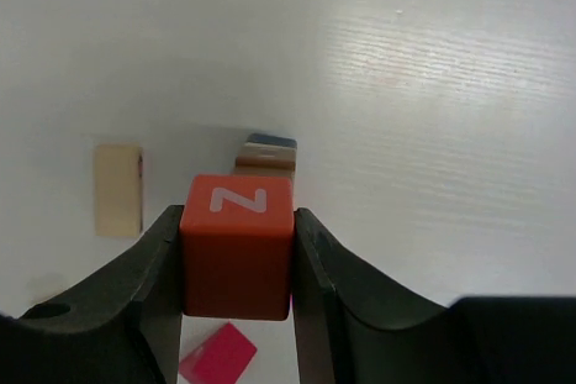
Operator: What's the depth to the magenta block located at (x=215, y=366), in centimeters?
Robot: 32 centimeters
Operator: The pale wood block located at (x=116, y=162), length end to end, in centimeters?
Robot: 6 centimeters
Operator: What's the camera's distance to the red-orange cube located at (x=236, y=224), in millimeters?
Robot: 121 millimeters
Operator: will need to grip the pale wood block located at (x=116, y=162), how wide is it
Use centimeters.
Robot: 3 centimeters
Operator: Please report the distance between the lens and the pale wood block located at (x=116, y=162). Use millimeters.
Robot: 312 millimeters
